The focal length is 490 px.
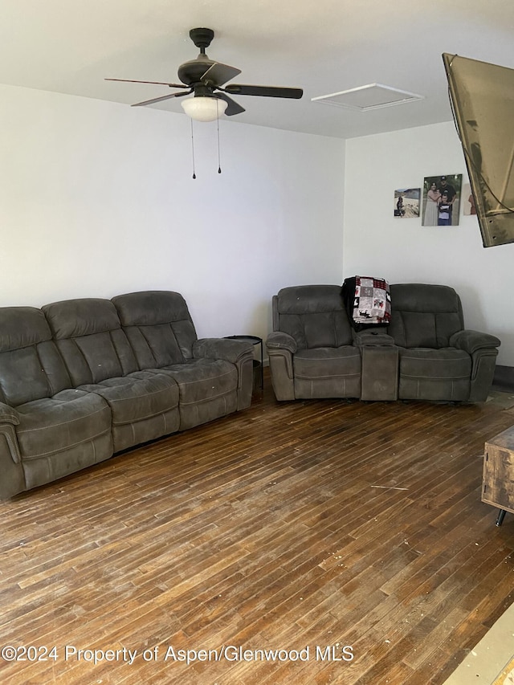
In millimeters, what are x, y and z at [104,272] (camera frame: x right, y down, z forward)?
(-1326, -609, 4234)

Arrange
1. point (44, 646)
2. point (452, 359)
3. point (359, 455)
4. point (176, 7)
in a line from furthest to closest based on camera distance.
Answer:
1. point (452, 359)
2. point (359, 455)
3. point (176, 7)
4. point (44, 646)

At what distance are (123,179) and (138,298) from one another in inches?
41.3

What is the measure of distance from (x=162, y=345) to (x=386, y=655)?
9.80ft

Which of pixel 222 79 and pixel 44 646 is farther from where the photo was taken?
pixel 222 79

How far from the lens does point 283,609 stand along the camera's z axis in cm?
201

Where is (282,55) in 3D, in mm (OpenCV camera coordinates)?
(159, -1807, 3064)

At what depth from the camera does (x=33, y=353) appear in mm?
3488

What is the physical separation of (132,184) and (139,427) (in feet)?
7.19

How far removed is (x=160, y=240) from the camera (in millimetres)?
4551

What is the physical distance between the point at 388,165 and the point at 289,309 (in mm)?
2229

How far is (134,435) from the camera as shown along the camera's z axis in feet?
11.3

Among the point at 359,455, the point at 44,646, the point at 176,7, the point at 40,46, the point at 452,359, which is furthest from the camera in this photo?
the point at 452,359

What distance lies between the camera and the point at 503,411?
418 cm

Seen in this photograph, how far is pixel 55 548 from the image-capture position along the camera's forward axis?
7.99 ft

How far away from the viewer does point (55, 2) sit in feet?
7.54

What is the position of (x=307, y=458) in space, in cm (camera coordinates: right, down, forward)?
(35, 80, 338)

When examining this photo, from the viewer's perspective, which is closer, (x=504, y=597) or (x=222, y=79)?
(x=504, y=597)

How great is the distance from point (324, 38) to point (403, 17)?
1.50 feet

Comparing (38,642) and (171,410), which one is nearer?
(38,642)

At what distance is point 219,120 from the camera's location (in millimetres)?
4734

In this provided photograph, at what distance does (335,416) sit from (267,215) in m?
2.43

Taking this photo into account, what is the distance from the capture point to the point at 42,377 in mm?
3455
